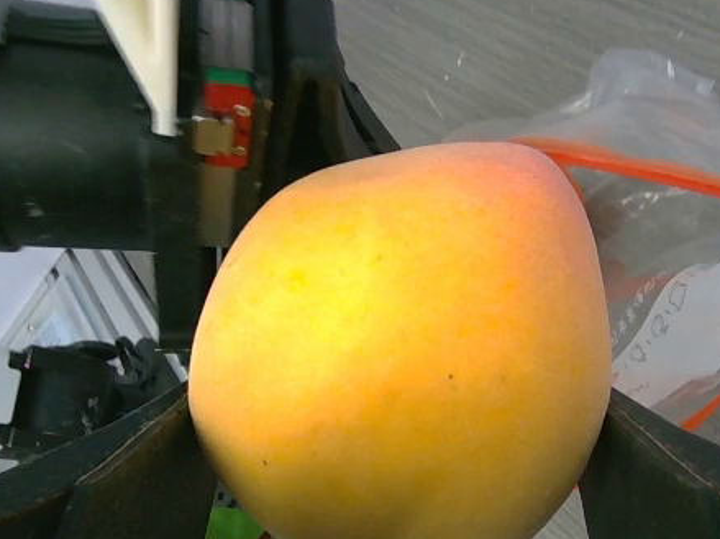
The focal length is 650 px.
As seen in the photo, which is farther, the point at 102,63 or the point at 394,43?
the point at 394,43

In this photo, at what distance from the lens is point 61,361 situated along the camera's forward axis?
0.44 meters

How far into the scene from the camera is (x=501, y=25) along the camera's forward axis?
489mm

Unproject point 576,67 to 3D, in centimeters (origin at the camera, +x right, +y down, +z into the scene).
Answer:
(14.8, -13.7, 43.6)

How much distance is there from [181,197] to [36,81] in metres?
0.04

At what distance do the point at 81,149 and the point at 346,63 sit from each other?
468 millimetres

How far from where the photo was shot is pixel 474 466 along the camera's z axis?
9.6 cm

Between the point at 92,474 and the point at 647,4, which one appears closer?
the point at 92,474

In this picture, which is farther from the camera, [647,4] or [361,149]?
[647,4]

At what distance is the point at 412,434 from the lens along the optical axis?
95 mm

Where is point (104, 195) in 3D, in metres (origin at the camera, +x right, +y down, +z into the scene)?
(-0.055, -0.016, 0.145)

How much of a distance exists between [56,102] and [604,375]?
0.12 meters

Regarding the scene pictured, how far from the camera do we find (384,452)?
0.314 feet

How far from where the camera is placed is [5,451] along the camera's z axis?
40.6 centimetres

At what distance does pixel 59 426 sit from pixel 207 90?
375mm

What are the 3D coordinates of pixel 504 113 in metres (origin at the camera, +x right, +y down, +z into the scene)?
(0.103, -0.110, 0.457)

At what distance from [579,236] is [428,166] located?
0.03 meters

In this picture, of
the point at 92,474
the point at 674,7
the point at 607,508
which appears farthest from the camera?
the point at 674,7

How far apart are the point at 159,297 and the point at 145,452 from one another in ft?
0.20

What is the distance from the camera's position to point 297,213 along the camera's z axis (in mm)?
111

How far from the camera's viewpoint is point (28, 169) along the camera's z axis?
0.459ft

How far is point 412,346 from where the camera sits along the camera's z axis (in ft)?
0.32

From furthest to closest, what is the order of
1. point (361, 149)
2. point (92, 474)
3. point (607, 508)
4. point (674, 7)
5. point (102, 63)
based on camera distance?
point (674, 7) > point (361, 149) > point (102, 63) > point (607, 508) > point (92, 474)
